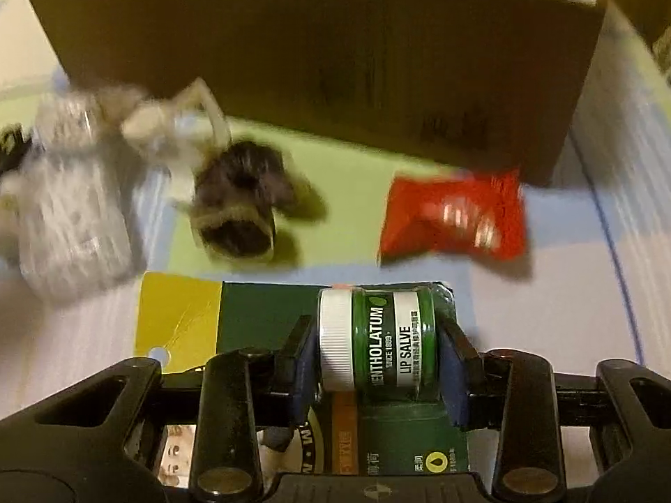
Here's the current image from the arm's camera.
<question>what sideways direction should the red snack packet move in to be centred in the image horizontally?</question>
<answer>left</answer>
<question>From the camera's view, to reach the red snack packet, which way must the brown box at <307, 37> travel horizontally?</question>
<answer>right</answer>
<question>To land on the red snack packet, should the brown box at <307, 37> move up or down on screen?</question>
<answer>down</answer>
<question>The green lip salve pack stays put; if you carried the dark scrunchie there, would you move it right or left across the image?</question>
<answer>right</answer>
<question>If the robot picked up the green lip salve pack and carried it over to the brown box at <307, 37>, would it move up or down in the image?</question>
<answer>up</answer>
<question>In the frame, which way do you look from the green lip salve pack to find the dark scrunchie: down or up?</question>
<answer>up</answer>
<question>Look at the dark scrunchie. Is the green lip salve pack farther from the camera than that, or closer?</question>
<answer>closer</answer>
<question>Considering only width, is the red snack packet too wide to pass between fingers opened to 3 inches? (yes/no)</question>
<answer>No.</answer>
